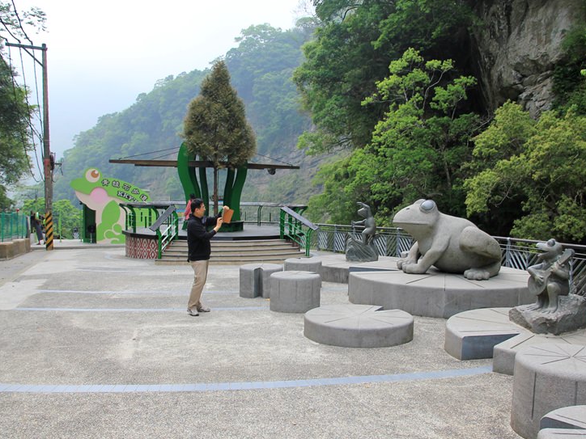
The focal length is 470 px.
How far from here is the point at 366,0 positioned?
2106 cm

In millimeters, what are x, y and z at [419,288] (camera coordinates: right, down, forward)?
(1938, 1053, 7128)

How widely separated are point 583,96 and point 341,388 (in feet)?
44.8

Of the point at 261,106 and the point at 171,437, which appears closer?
the point at 171,437

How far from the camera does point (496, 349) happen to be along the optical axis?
15.2ft

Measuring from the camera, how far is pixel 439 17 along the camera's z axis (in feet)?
63.4

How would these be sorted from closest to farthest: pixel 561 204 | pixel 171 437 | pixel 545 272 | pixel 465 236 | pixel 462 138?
1. pixel 171 437
2. pixel 545 272
3. pixel 465 236
4. pixel 561 204
5. pixel 462 138

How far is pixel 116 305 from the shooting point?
8.16 metres

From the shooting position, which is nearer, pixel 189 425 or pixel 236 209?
pixel 189 425

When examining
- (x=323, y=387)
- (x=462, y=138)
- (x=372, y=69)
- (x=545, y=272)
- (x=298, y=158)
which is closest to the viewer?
(x=323, y=387)

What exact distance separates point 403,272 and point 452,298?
1394 mm

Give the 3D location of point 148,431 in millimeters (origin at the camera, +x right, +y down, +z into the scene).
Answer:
(-1034, 1524, 3405)

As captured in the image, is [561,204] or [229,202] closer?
[561,204]

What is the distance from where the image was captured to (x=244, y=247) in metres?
15.6

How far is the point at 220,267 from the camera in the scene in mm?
13796

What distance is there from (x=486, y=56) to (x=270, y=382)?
18.3 m

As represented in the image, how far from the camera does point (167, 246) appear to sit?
15.3 m

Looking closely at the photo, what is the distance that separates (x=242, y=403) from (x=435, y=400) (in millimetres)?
1626

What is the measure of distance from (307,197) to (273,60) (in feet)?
108

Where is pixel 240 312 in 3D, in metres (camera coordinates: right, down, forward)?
(-0.82, 1.48, 7.50)

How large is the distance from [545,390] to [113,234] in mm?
26476

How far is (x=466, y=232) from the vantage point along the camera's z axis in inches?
294

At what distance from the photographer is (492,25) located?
18318mm
